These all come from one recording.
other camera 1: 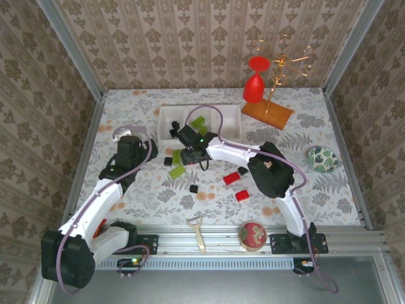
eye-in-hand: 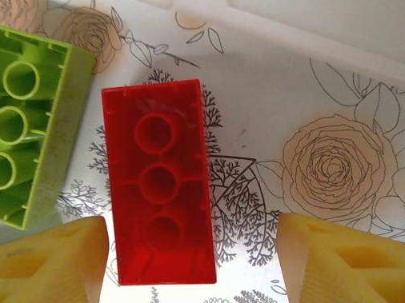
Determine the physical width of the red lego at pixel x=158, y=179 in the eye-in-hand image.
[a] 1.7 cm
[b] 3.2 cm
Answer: [b]
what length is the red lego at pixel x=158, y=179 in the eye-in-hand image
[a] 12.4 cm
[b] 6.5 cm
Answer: [b]
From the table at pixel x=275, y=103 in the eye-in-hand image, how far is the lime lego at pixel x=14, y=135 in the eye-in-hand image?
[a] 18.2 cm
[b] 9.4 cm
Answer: [b]
